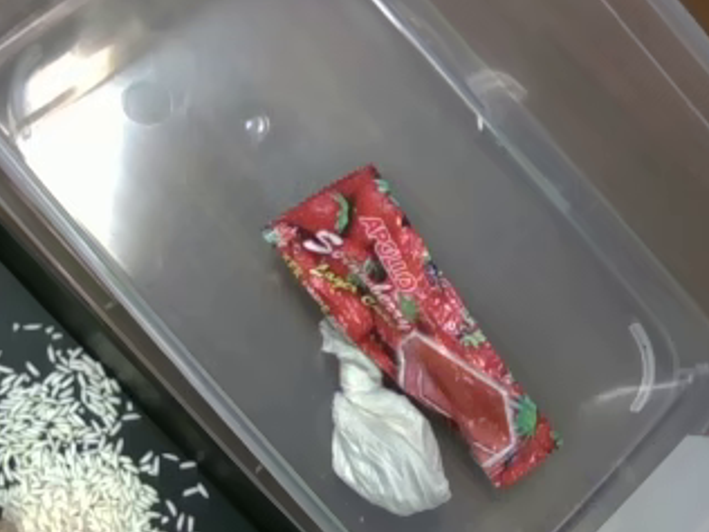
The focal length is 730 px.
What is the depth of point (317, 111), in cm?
30.6
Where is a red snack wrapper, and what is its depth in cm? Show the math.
Pixel: (353, 248)
Edge pixels: (315, 195), (510, 483)
Size in pixels = √((510 - 315)² + (483 - 195)²) = 348 px
Physical size ≈ 13.5 cm
Depth = focal length × physical size / size in pixels = 730 × 13.5 / 348 = 28.3 cm
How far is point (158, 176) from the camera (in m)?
0.29
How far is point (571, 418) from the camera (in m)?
0.31
